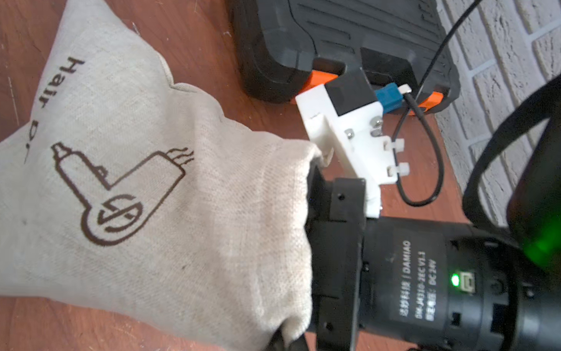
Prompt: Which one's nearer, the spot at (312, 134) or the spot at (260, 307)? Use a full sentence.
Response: Looking at the spot at (312, 134) and the spot at (260, 307), the camera sits closer to the spot at (260, 307).

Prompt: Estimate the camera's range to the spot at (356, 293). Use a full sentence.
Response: Relative to the camera, the spot at (356, 293) sits at a depth of 9.7cm.

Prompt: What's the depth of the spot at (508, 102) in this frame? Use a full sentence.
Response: The z-distance from the camera to the spot at (508, 102) is 48.4cm.

